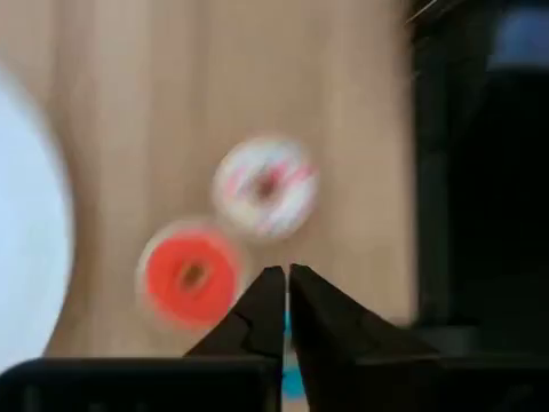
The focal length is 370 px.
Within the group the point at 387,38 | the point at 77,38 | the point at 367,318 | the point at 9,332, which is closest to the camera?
the point at 367,318

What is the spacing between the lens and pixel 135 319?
0.581ft

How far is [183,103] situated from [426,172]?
0.462 feet

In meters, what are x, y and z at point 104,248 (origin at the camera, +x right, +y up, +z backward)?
(-0.084, -0.021, -0.176)

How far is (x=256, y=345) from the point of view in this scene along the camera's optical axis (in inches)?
2.37

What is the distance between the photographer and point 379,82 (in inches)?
8.57

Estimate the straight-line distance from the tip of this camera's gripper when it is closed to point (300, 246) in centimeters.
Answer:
9.0

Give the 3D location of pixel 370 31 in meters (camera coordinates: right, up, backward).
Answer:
(0.055, 0.101, -0.219)

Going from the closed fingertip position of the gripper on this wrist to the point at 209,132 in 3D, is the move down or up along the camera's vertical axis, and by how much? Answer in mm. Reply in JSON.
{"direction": "up", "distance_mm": 59}

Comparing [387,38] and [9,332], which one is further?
[387,38]

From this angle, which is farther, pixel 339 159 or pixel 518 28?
pixel 518 28

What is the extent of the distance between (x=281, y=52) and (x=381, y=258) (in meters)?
0.126

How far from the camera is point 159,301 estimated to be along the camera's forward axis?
0.164 metres

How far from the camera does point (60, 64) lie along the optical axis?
0.178 m

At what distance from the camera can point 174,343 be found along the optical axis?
180 millimetres

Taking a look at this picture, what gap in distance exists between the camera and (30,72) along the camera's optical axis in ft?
0.574

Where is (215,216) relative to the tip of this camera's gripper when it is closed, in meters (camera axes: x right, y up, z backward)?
(-0.033, 0.015, -0.079)

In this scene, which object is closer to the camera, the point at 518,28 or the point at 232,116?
the point at 232,116

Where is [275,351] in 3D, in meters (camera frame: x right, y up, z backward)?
(0.000, -0.023, -0.058)

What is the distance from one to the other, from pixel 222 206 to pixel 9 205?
0.100m

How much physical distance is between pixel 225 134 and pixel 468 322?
172 millimetres

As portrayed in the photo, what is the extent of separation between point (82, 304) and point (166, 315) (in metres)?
0.044

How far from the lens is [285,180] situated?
18.1 cm

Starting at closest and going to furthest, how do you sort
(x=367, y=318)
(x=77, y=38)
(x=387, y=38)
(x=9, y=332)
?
(x=367, y=318)
(x=9, y=332)
(x=77, y=38)
(x=387, y=38)

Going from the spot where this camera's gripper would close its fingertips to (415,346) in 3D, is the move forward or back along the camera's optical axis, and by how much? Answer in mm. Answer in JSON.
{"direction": "back", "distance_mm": 48}

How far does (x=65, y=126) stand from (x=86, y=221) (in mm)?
49

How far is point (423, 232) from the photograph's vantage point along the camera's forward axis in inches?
8.48
